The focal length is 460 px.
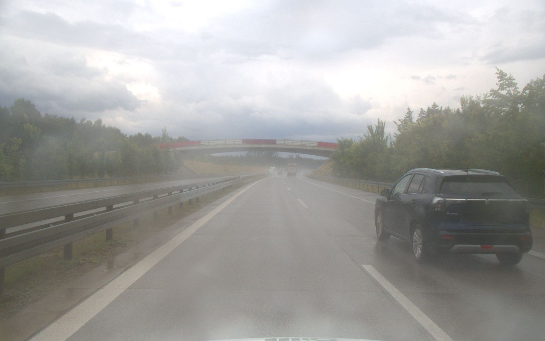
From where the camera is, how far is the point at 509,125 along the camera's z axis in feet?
71.7

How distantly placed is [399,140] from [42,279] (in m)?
37.8

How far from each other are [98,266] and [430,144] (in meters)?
29.5

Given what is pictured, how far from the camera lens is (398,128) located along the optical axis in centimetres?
4132

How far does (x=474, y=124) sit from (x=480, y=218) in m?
22.6

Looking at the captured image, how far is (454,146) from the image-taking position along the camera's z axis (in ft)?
95.6

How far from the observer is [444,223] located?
599 centimetres

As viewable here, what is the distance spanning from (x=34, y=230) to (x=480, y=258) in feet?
17.5

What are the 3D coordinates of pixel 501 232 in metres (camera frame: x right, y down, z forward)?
(2.79, 0.76, 5.69)

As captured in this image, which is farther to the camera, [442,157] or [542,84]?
[442,157]

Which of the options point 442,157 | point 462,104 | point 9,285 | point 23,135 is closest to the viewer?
point 9,285

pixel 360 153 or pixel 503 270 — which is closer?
pixel 503 270

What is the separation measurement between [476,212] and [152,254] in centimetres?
536

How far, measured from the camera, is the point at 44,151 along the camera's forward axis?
129 feet

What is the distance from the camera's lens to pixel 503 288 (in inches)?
220

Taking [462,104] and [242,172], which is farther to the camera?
[242,172]

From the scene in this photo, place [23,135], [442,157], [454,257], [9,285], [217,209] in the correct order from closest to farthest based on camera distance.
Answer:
[9,285] < [454,257] < [217,209] < [442,157] < [23,135]

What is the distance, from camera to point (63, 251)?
9.04 meters

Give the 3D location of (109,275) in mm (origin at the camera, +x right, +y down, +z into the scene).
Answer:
(-2366, 1449, 6486)

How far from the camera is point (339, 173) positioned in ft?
214

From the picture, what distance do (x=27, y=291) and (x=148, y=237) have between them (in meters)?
4.76

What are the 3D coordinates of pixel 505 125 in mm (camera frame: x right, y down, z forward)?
(10924, -1939, 21946)

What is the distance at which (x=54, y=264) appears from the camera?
296 inches
